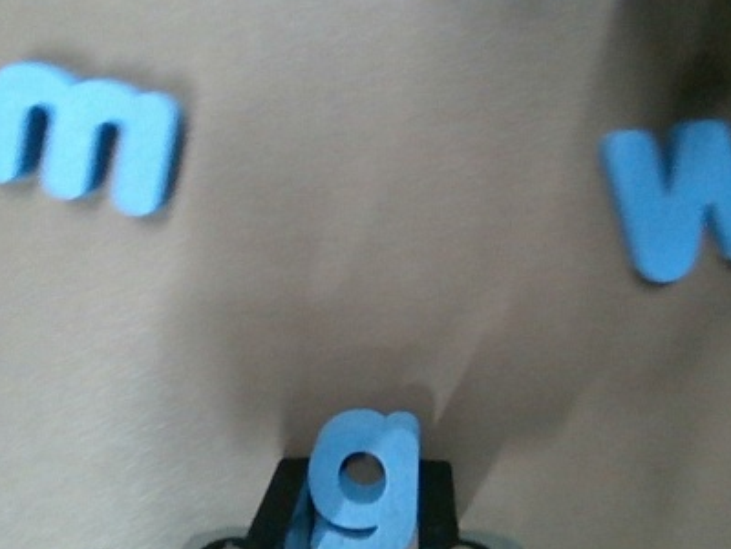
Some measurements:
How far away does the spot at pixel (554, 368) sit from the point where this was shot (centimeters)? It's 15.3 centimeters away.
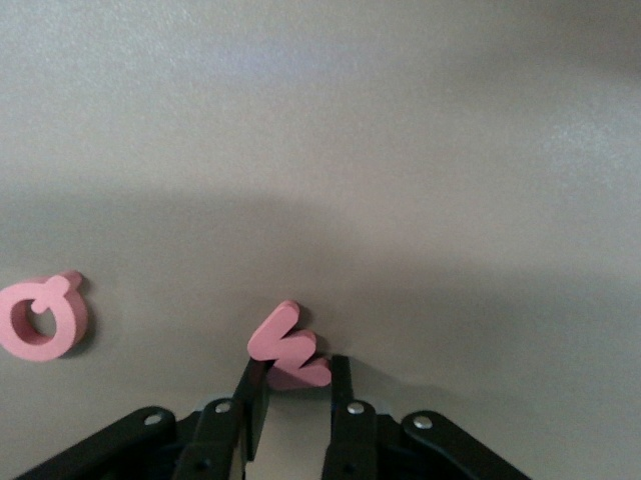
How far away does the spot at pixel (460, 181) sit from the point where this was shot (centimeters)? It's 14.0 centimeters away.
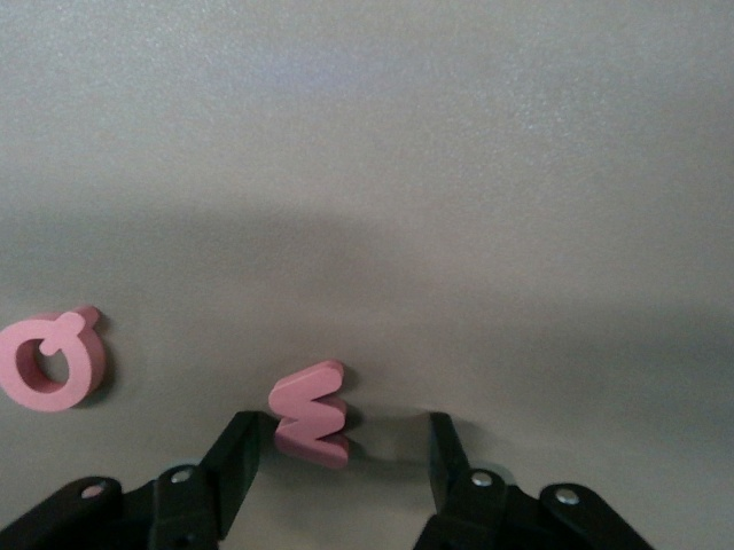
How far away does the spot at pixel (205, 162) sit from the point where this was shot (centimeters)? It's 13.3 centimeters away.
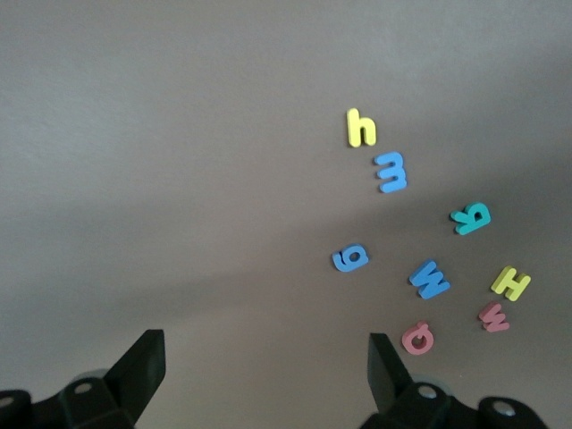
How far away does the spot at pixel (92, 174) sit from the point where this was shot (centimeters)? It's 31.5 centimeters away.
